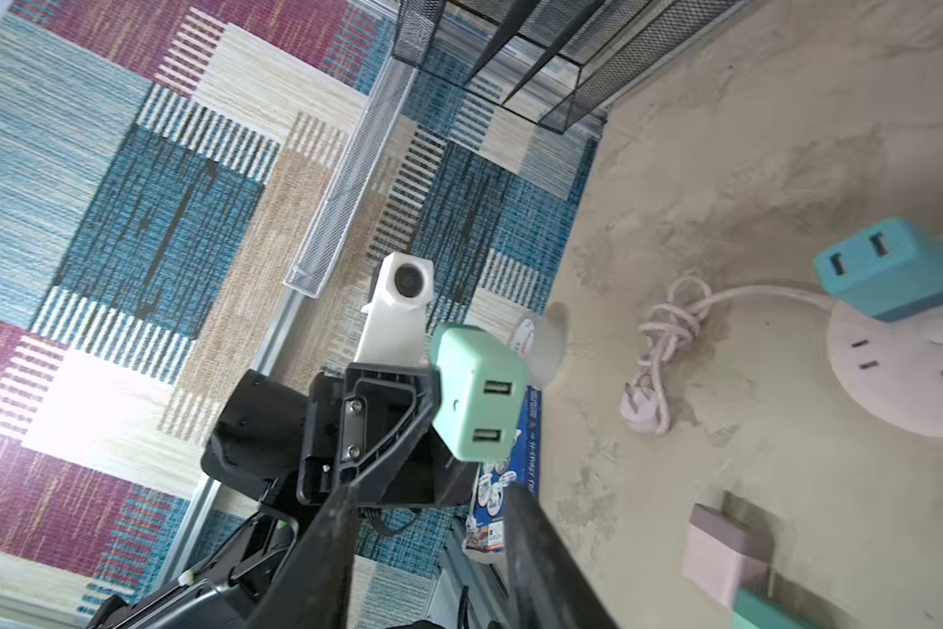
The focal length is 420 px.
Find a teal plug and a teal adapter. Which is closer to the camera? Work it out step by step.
Teal plug: pixel (484, 371), depth ≈ 15.2 cm
Teal adapter: pixel (895, 271), depth ≈ 19.8 cm
Comparison: 15.2 < 19.8
Closer: teal plug
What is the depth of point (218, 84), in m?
0.682
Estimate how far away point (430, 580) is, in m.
0.699
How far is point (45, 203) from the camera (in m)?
0.618
